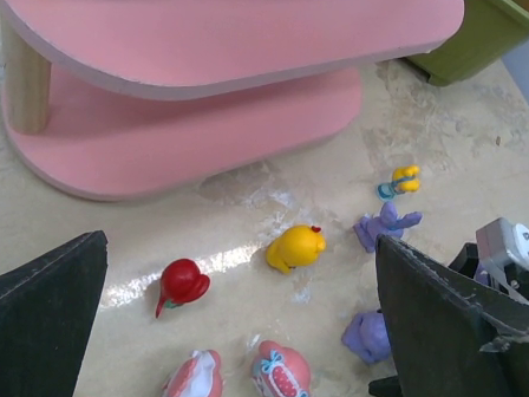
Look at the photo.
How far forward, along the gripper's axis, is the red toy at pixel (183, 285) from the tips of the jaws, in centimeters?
8.8 centimeters
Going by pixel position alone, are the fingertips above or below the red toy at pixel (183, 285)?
above
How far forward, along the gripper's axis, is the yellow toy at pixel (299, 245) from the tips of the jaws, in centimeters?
13.9 centimeters
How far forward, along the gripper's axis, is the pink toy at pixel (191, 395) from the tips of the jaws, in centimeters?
1.2 centimeters
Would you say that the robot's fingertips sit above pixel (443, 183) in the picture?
no
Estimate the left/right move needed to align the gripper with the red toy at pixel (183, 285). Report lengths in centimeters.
left by 5.3 centimeters
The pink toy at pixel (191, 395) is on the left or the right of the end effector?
left
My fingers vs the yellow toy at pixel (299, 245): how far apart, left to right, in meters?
right by 0.041 meters
